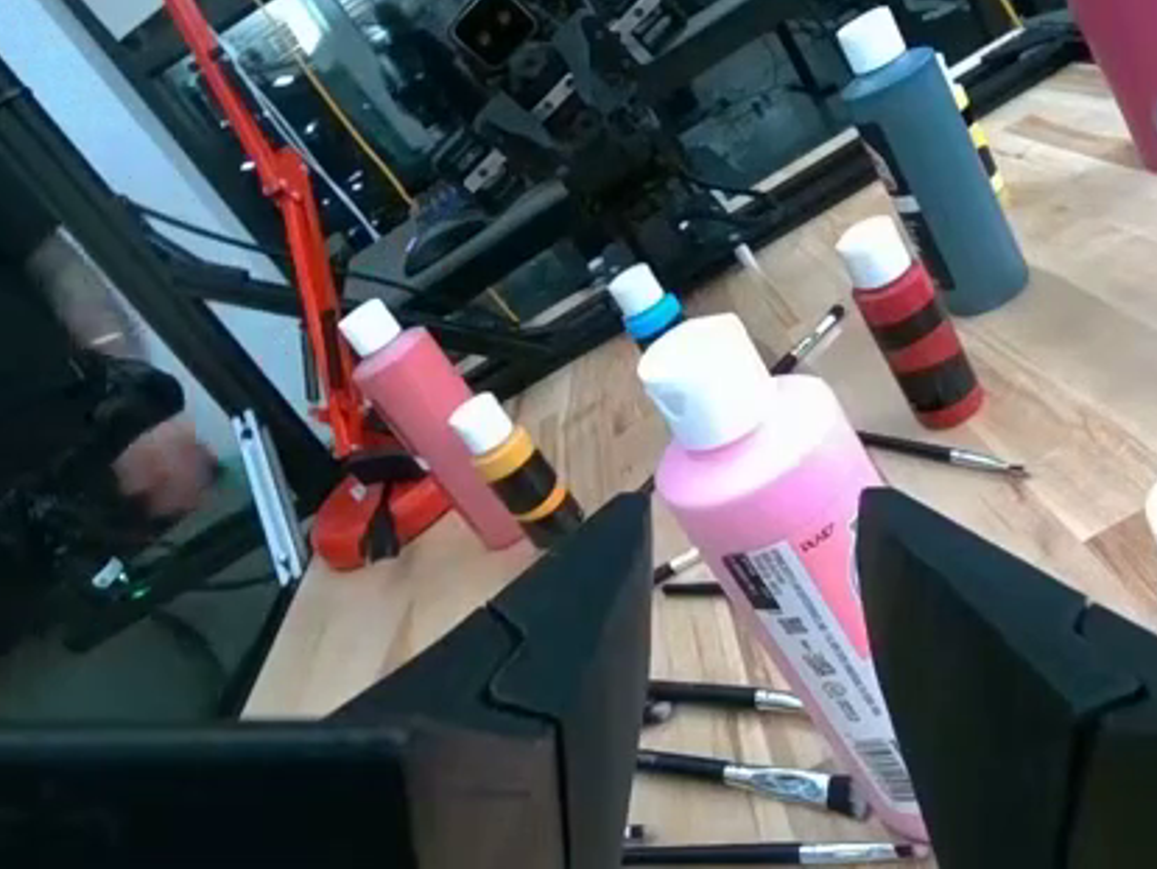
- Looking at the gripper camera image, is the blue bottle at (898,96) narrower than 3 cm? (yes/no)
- no
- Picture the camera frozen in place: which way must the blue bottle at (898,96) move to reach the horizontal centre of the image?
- left
